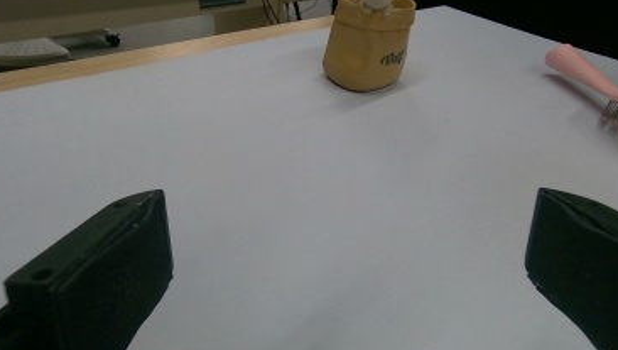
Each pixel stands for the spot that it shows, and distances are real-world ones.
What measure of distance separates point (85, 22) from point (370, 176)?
1343mm

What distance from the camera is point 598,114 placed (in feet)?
1.219

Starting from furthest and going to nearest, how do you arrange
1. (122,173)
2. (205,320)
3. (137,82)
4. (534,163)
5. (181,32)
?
(181,32) > (137,82) > (534,163) > (122,173) > (205,320)

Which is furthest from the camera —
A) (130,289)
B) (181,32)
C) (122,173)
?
(181,32)

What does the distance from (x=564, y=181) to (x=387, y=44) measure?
185 millimetres

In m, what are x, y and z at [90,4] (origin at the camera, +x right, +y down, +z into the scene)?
(-0.719, -0.561, 1.203)

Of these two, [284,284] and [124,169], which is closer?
[284,284]

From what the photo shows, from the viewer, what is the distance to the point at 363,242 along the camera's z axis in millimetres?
211

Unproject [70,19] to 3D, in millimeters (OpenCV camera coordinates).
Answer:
(-776, -504, 1187)

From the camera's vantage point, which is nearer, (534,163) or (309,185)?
(309,185)

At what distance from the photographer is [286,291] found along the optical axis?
0.597 ft

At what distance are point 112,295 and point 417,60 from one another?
449 mm

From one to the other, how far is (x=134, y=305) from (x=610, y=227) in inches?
3.73

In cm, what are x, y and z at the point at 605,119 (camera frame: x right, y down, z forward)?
(29.3, -5.5, 35.9)

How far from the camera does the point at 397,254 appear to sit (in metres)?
0.207

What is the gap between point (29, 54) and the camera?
1456mm

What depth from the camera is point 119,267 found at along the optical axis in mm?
67

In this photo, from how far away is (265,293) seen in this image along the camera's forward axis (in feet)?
0.593

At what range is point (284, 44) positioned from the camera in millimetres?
451

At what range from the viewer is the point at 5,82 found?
1.078 ft

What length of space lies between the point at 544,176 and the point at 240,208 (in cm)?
22.9

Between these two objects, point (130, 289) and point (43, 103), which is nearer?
point (130, 289)

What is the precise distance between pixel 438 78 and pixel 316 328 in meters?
0.330
